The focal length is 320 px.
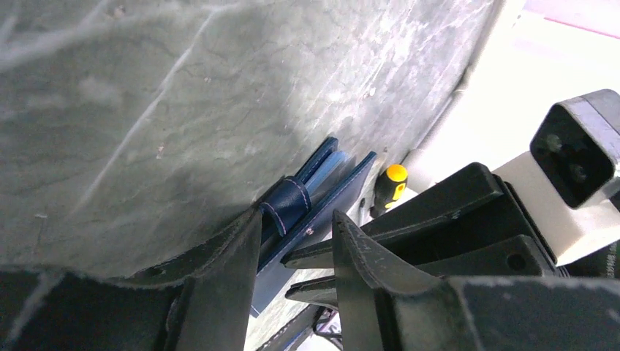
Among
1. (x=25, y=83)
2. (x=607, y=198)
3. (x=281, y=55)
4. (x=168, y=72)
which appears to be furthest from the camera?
(x=607, y=198)

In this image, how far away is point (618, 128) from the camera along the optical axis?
0.13 m

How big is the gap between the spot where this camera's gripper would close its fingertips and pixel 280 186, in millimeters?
17

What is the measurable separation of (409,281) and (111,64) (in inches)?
3.05

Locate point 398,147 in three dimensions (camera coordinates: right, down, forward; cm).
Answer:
(9.9, -3.3, 35.0)

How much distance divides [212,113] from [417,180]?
0.34m

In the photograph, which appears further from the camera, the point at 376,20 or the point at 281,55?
the point at 376,20

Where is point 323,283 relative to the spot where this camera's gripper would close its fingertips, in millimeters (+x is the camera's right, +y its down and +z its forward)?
(14, 38, 15)

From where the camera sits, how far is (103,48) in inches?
2.43

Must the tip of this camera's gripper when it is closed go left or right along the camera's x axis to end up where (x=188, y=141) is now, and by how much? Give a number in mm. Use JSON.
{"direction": "left", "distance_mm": 29}

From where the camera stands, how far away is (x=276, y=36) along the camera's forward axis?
10.0 centimetres

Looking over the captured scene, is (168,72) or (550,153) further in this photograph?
(550,153)

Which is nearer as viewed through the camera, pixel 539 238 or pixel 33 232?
pixel 33 232

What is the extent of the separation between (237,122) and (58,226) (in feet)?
0.19

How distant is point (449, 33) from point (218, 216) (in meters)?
0.26

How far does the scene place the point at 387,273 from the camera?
0.245 feet

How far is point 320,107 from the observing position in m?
0.15

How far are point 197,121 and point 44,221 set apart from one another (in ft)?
0.14

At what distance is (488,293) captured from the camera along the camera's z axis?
1.28 inches

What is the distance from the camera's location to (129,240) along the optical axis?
9.4 cm

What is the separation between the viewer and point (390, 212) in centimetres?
18.1

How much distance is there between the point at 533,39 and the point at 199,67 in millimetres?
648

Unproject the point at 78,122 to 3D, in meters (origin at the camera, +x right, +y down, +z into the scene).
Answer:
(-0.048, -0.011, 0.065)

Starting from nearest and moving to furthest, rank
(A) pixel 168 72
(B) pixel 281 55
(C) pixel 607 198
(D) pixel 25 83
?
(D) pixel 25 83 → (A) pixel 168 72 → (B) pixel 281 55 → (C) pixel 607 198

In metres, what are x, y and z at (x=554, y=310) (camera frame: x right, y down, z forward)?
(0.025, 0.013, 0.031)

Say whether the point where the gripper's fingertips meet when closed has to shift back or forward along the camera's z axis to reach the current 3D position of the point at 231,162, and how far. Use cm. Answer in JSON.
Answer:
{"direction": "back", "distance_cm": 3.4}

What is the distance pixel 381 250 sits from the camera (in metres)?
0.09
